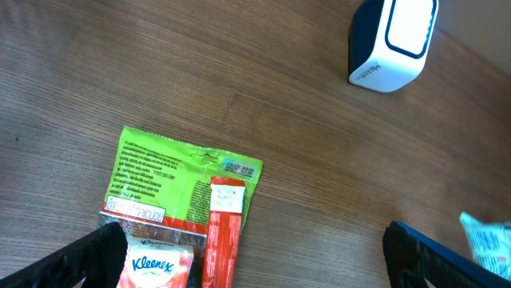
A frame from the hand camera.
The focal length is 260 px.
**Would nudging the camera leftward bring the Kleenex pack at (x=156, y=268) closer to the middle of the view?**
yes

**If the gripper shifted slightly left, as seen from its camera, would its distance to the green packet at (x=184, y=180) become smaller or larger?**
smaller

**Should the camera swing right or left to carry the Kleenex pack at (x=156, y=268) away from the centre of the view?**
right

